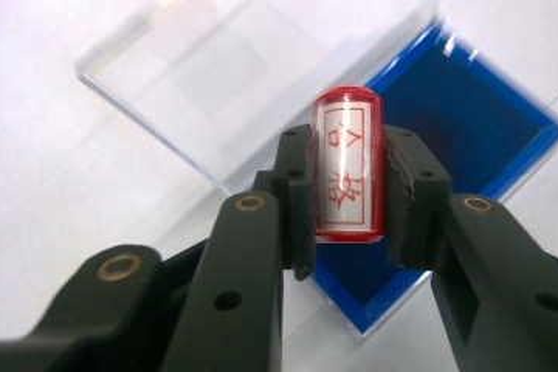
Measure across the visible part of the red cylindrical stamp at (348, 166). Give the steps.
Physical size ≈ 4.7 cm
Edge pixels: (348, 87), (348, 241)
Size in pixels = 241 - 87 = 154 px
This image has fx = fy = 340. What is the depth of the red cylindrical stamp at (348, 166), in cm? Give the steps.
Distance from the camera = focal length × physical size / size in pixels = 340 × 4.7 / 154 = 10.4 cm
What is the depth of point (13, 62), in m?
0.21
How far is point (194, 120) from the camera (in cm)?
18.9
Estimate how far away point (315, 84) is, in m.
0.19
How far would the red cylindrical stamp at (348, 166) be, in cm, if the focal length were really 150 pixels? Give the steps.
Distance from the camera = focal length × physical size / size in pixels = 150 × 4.7 / 154 = 4.6 cm
